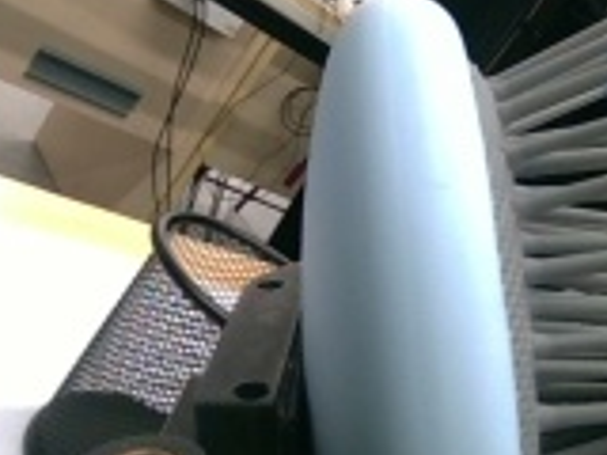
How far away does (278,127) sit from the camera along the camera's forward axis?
183.1cm

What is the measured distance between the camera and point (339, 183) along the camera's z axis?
77 mm

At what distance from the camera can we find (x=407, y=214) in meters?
0.07

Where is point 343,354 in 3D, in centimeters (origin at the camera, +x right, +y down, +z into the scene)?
(0.4, 1.1, 7.2)

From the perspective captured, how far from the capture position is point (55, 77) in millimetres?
1568

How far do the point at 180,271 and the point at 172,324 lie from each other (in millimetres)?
18

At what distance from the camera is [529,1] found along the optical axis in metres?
1.48

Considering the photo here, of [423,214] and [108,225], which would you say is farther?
[108,225]

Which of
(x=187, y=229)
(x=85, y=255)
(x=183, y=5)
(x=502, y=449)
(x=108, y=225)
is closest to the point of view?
(x=502, y=449)

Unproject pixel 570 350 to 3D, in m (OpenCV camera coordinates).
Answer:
(0.028, 0.013, 0.083)

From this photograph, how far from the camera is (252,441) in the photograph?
0.08 m

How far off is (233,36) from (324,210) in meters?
1.61

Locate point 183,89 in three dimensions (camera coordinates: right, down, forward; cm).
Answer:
(-23.1, -27.1, 168.1)

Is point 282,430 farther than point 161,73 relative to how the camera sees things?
No

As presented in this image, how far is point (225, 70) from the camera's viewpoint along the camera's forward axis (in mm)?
1684

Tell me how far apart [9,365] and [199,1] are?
4.290 ft

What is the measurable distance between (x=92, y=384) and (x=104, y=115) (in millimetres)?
1421

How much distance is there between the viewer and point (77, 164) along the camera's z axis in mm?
2033

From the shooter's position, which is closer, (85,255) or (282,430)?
(282,430)

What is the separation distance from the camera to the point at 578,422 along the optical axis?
3.07 inches

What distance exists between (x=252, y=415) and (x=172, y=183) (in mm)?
1757

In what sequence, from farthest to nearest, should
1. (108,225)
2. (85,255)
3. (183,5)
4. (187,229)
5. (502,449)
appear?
(183,5), (108,225), (85,255), (187,229), (502,449)

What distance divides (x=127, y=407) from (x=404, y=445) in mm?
228
